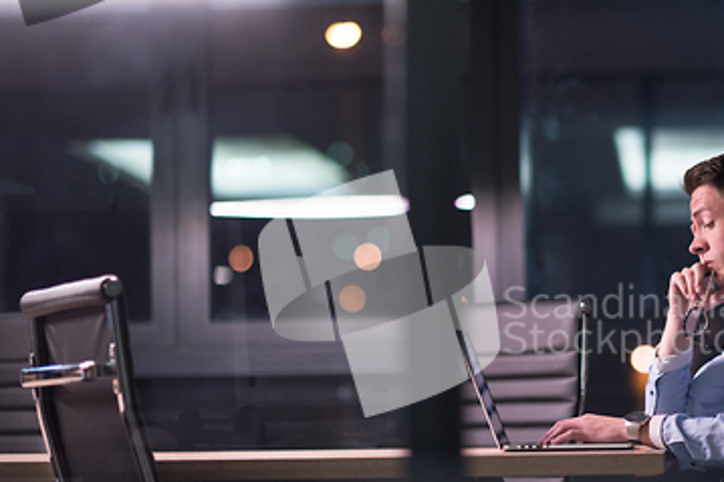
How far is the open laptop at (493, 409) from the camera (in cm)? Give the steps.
Edge pixels: (457, 331), (634, 446)
Actual size ≈ 39.6 cm
Size in the image = √((634 − 457)² + (446 − 331)²) = 211 px
Focal length ≈ 3660 px
Depth = focal length × actual size / size in the image = 3660 × 39.6 / 211 = 686.9 cm
